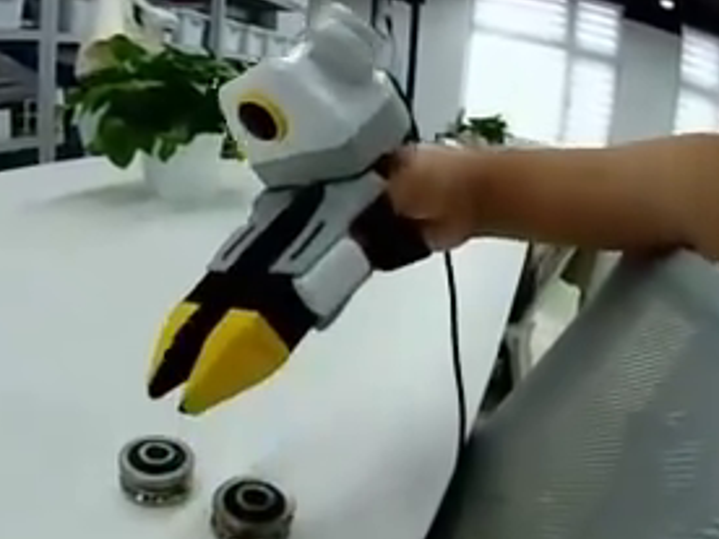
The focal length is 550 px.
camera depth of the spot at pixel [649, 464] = 0.20 metres.
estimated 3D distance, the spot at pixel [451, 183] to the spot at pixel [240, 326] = 0.15 metres.
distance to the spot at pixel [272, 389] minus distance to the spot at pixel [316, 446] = 0.06 metres.
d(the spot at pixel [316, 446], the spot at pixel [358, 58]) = 0.23 metres.
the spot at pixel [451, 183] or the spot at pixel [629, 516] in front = The spot at pixel [629, 516].
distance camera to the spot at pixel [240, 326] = 0.22 metres.
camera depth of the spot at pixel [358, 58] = 0.24 metres.
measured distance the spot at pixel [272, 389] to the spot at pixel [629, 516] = 0.27 metres.
